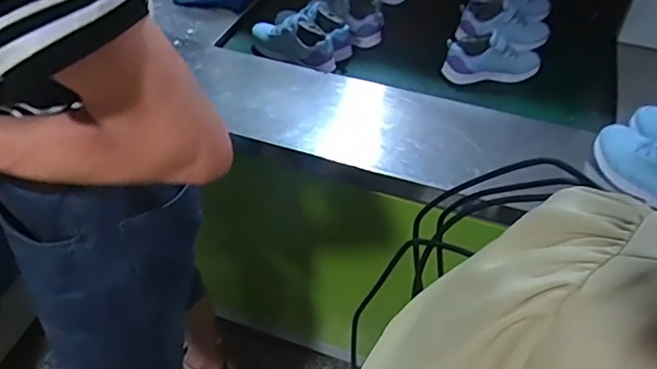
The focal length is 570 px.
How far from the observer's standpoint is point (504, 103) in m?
1.077

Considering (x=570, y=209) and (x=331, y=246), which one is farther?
(x=331, y=246)

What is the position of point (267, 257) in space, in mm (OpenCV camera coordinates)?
(-129, 155, 1202)

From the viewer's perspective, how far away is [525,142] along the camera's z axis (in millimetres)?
976

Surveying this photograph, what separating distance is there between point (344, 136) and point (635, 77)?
1.972ft

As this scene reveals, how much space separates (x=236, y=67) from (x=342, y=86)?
22.0cm

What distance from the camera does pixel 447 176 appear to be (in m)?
0.903

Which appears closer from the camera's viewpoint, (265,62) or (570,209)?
(570,209)

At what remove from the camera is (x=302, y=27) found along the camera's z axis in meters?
1.106

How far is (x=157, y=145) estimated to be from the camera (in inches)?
16.88

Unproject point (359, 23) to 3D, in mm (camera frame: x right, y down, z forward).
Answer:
(66, -348, 1224)

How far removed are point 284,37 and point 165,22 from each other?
0.895ft

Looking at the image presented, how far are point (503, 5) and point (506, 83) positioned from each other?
21.4cm

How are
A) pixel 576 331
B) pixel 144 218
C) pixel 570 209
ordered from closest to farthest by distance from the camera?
pixel 576 331
pixel 570 209
pixel 144 218

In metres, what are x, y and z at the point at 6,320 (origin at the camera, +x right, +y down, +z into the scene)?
(-0.683, 0.288, 1.200)

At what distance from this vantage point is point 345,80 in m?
1.106

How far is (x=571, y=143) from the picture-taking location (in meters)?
0.978

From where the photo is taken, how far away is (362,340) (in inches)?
41.55

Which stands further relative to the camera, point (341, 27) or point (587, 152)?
point (341, 27)

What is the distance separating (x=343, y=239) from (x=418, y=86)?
335 mm

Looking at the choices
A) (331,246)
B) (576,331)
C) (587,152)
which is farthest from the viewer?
(331,246)

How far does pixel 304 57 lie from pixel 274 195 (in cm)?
30.0

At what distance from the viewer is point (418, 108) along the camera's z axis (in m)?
1.032
